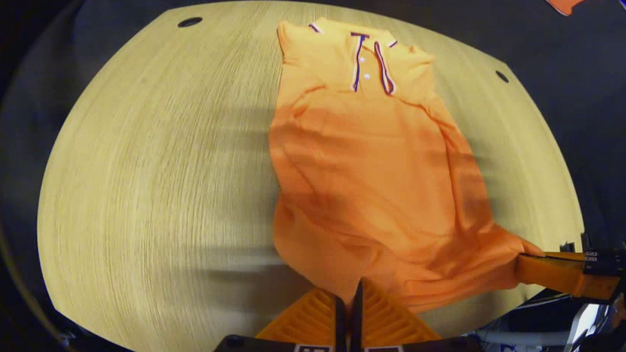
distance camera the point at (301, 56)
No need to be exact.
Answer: Approx. 35 cm
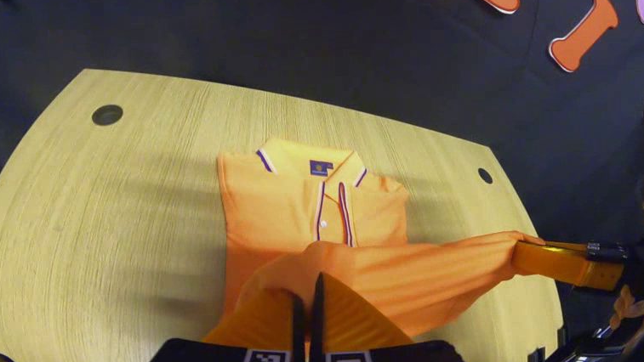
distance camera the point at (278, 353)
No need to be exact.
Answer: Approx. 7 cm
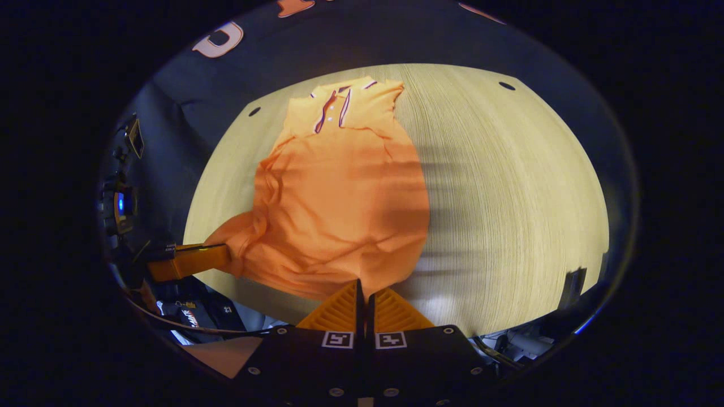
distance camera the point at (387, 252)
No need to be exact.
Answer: Approx. 16 cm
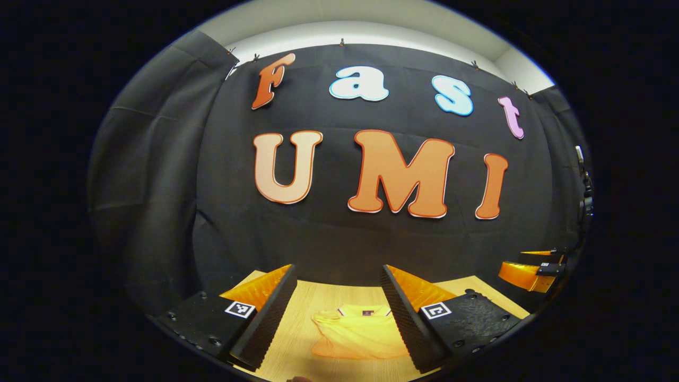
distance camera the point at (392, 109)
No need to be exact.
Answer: Approx. 54 cm
